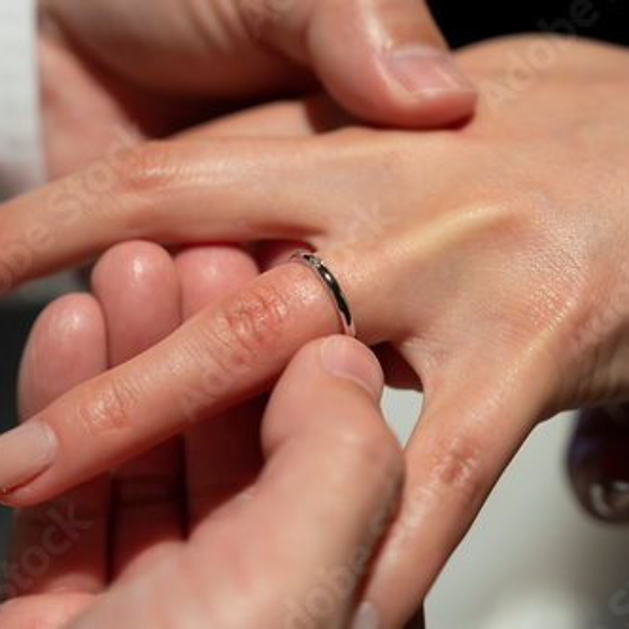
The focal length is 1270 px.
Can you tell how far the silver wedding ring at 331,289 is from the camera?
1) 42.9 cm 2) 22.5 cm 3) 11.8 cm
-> 2
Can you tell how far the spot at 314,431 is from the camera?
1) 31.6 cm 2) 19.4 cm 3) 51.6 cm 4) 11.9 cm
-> 2
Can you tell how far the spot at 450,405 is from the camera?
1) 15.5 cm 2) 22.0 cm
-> 2
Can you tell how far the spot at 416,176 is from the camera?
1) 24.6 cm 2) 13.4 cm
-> 1
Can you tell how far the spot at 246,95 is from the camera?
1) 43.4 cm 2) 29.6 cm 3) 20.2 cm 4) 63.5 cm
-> 2
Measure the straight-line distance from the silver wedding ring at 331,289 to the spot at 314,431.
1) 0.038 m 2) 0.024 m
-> 1
